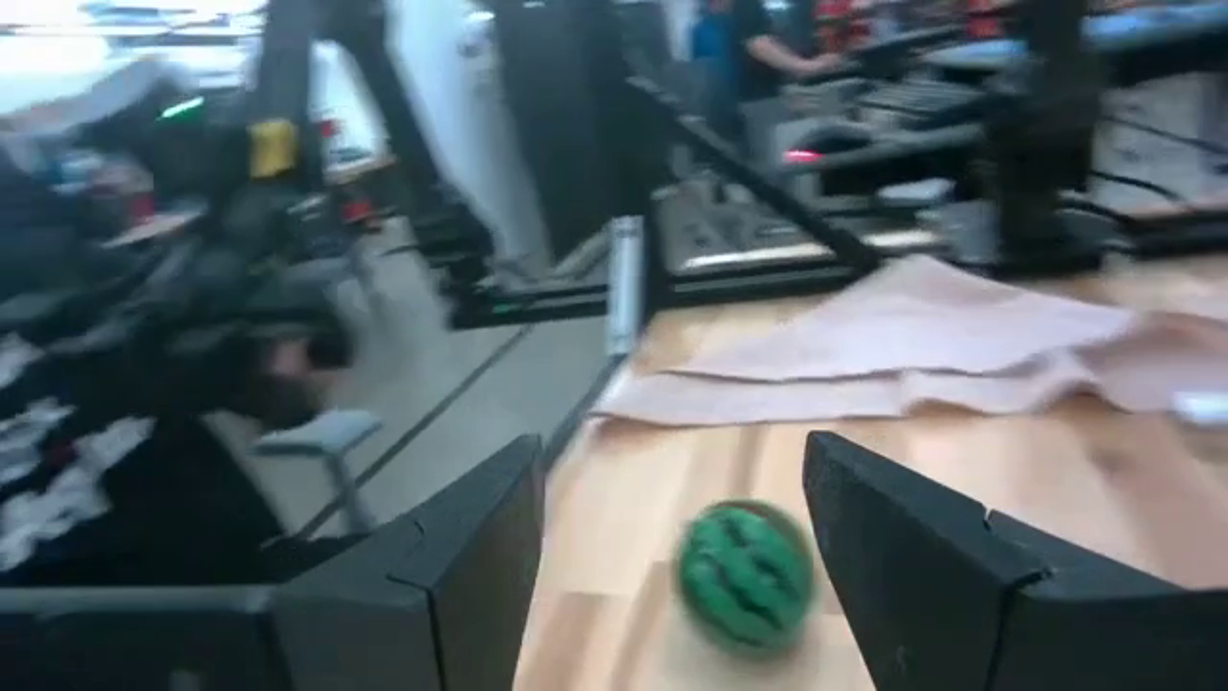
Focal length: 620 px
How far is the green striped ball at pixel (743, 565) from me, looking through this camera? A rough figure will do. 25 centimetres, roughly.
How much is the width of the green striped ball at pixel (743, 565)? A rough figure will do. Looks like 6 centimetres.
